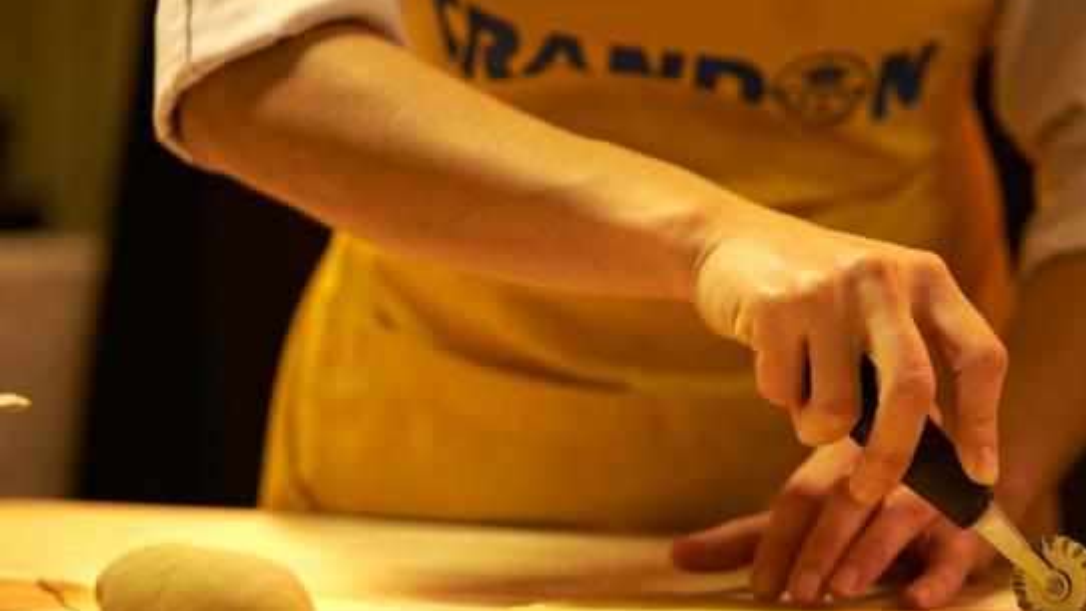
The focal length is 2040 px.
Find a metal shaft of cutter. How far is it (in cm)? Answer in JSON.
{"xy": [1016, 547], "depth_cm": 89.1}
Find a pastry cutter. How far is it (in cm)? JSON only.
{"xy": [972, 507], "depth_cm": 88.5}
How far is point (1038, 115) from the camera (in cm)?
124.3
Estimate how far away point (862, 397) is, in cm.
86.7
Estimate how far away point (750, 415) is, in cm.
122.3
